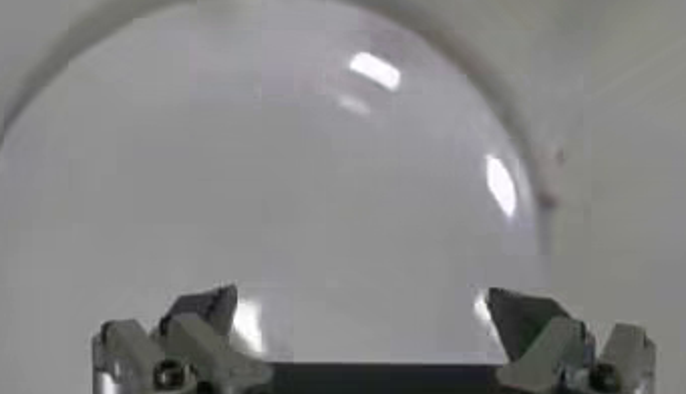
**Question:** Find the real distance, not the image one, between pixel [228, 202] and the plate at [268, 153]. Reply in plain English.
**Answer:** Measured point to point, pixel [228, 202] and the plate at [268, 153] are 3.5 cm apart.

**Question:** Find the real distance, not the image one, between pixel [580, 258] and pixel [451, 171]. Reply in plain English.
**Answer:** Measured point to point, pixel [580, 258] and pixel [451, 171] are 10.7 cm apart.

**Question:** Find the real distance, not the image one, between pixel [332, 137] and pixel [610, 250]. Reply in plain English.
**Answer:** Measured point to point, pixel [332, 137] and pixel [610, 250] are 19.7 cm apart.

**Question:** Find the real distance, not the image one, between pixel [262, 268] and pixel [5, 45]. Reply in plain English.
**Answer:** Measured point to point, pixel [262, 268] and pixel [5, 45] are 18.4 cm apart.

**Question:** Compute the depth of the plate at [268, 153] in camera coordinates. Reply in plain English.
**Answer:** In camera coordinates, the plate at [268, 153] has a depth of 37.0 cm.

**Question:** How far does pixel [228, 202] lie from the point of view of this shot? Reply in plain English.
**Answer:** In camera coordinates, pixel [228, 202] has a depth of 36.9 cm.

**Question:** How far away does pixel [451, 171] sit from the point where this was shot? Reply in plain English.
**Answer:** The scene depth at pixel [451, 171] is 39.0 cm.

